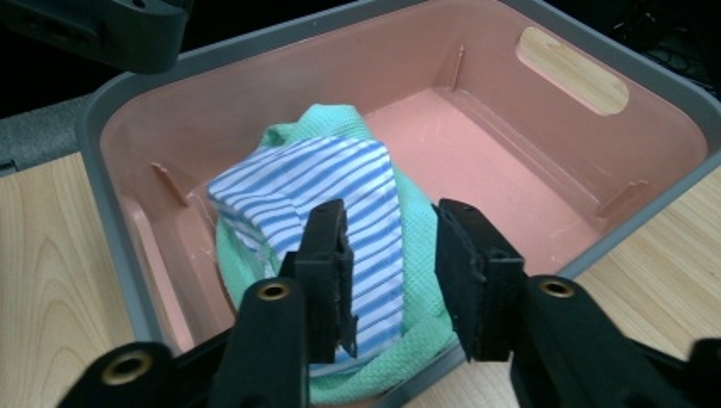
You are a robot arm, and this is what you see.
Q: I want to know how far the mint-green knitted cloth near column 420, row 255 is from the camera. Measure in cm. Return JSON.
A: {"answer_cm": 19.2}
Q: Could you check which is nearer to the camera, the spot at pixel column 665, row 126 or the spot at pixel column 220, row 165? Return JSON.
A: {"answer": "spot at pixel column 665, row 126"}
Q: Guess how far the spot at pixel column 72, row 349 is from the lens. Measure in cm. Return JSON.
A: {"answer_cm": 19.3}
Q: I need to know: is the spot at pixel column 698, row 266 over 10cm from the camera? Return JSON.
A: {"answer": true}
